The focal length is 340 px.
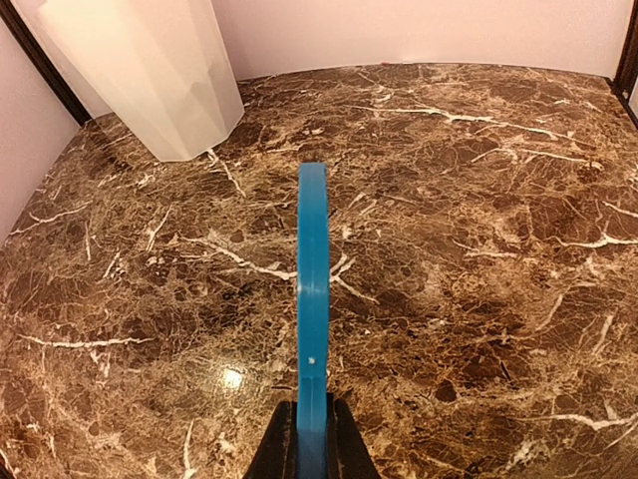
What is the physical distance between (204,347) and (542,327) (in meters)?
0.290

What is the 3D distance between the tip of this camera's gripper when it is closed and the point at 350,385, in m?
0.163

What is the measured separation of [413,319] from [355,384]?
6.9 cm

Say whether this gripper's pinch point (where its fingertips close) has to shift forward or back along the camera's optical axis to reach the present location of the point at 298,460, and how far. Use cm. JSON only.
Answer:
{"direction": "back", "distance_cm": 2.2}

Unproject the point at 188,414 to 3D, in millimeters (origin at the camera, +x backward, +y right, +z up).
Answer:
(-257, -104, -150)

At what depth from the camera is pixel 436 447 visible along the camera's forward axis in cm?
20.0

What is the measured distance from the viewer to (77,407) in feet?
0.919

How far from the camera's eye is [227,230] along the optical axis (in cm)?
36.3

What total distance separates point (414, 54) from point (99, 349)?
609mm

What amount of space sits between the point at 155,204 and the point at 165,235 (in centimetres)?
6.8

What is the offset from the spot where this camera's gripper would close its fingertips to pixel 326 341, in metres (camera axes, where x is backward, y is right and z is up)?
(0.012, 0.004, 0.027)

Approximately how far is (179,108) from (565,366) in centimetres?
48.2

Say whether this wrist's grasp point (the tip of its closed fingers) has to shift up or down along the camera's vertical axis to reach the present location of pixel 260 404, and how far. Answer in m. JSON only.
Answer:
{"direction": "down", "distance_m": 0.079}

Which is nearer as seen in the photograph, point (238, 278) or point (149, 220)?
point (238, 278)

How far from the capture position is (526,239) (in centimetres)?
26.9

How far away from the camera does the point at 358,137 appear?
39.5cm

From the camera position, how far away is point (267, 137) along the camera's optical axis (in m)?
0.439

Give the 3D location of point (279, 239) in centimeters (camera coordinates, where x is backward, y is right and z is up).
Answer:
(-33.8, -3.0, 0.1)

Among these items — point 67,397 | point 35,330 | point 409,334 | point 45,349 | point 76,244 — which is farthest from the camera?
point 76,244

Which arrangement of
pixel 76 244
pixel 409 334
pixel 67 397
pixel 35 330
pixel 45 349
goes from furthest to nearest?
pixel 76 244, pixel 35 330, pixel 45 349, pixel 67 397, pixel 409 334

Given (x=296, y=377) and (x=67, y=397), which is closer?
(x=296, y=377)

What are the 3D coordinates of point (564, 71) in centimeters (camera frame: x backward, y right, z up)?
(-38.8, 40.1, 26.5)

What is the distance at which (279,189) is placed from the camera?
0.377 meters

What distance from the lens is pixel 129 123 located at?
0.409 meters

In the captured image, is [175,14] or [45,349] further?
[45,349]

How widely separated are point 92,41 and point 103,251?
26.6 centimetres

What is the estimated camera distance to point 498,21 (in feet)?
1.290
